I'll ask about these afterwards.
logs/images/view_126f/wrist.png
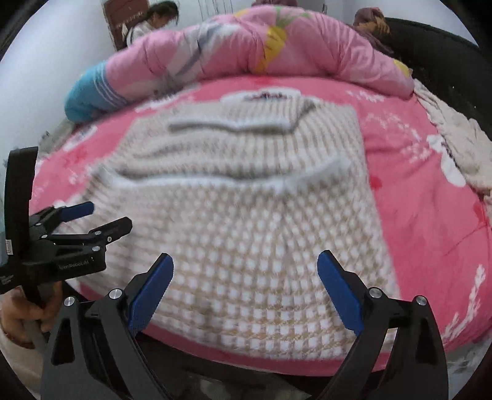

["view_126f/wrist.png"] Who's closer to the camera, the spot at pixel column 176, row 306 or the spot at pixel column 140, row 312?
Looks like the spot at pixel column 140, row 312.

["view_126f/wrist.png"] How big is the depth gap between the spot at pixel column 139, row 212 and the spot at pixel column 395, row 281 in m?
It's 0.084 meters farther away.

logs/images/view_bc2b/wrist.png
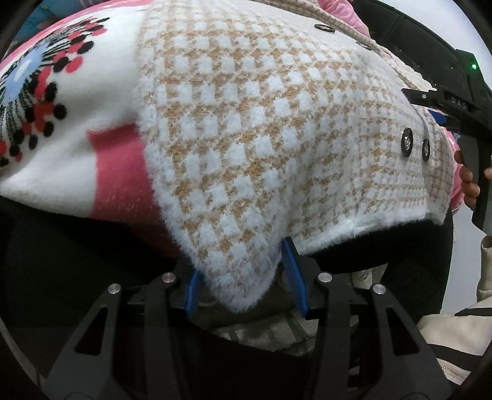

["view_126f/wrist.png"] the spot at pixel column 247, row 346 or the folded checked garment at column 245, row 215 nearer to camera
The spot at pixel column 247, row 346 is closer.

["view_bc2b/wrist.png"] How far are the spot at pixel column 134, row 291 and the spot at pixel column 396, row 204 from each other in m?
Looks like 0.335 meters.

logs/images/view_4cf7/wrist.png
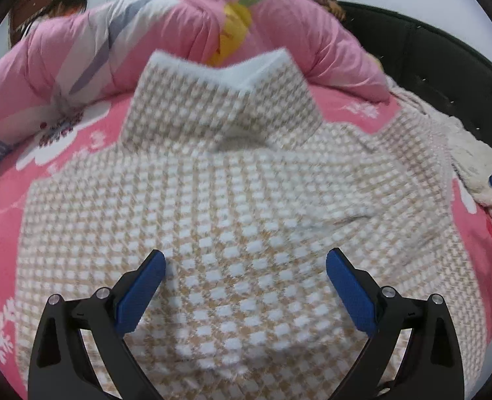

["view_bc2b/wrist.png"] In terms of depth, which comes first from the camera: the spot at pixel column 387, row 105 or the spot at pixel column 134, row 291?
That's the spot at pixel column 134, row 291.

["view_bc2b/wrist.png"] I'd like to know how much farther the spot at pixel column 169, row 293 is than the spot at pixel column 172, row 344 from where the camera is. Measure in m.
0.026 meters behind.

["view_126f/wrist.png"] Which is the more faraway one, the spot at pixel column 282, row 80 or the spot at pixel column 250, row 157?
The spot at pixel column 282, row 80 is more distant.

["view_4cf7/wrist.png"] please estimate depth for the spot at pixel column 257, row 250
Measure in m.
Approximately 0.126 meters.

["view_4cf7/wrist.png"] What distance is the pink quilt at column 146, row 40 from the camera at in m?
Around 0.245 meters.

